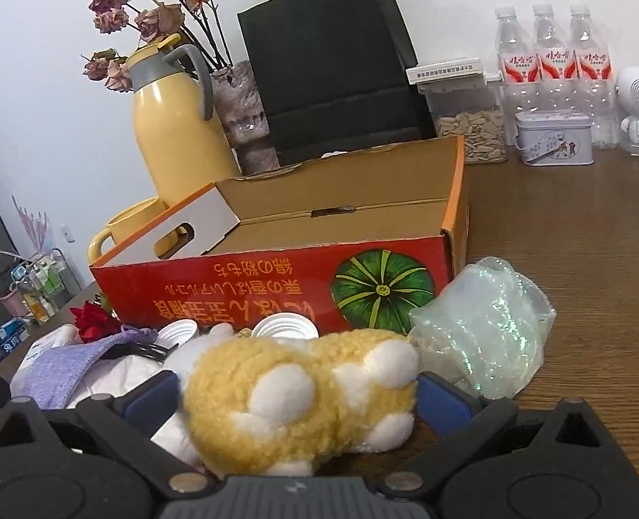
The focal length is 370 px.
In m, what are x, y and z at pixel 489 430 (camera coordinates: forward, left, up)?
(0.071, -0.039, -0.038)

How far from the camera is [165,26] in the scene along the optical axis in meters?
0.478

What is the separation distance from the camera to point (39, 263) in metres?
1.406

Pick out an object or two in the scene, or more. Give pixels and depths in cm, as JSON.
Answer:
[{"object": "crinkled plastic bag", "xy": [482, 331], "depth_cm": 13.9}, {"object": "cluttered table", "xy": [595, 272], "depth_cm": 21.0}, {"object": "open red box", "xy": [280, 286], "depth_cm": 22.1}, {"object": "yellow-and-white plush", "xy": [299, 400], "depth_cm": 10.1}]

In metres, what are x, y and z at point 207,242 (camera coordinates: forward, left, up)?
(0.451, 0.141, 0.023)

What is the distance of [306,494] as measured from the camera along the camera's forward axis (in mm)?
50

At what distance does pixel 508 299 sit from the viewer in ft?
0.479

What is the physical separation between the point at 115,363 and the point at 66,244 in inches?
66.63

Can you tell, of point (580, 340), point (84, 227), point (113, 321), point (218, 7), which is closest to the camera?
point (580, 340)

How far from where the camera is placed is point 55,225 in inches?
57.23

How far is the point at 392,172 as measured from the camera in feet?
1.271

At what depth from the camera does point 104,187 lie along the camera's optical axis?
111.5 centimetres

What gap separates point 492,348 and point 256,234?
362 mm

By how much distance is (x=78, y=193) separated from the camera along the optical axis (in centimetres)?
121.8

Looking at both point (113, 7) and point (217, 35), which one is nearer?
point (113, 7)

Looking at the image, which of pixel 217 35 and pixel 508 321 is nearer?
pixel 508 321

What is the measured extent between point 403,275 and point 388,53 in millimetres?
397

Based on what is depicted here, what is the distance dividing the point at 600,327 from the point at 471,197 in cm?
23.6
